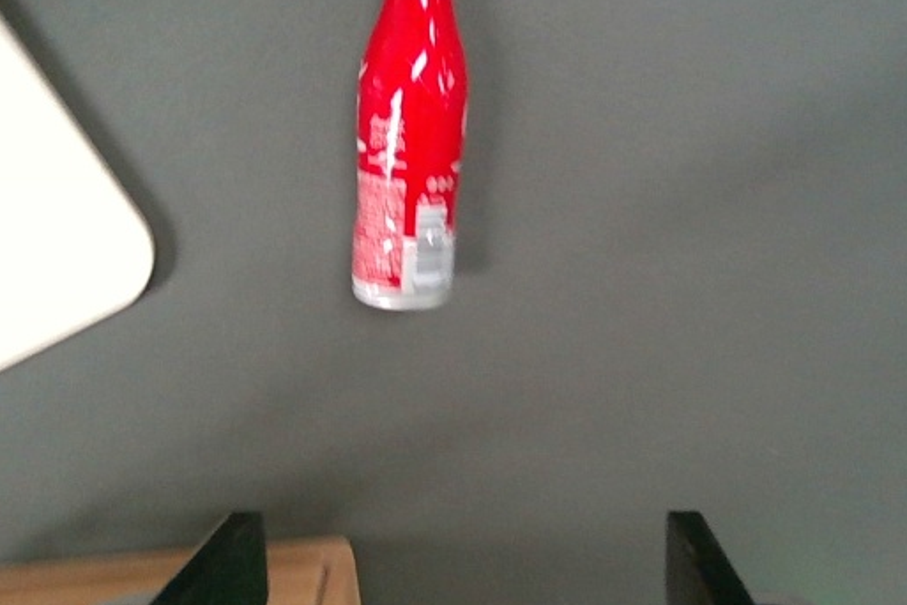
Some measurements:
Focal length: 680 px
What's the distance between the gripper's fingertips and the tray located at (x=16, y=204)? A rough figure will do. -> approx. 32 cm
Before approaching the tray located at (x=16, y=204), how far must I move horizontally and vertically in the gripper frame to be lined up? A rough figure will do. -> left by 24 cm, up by 7 cm
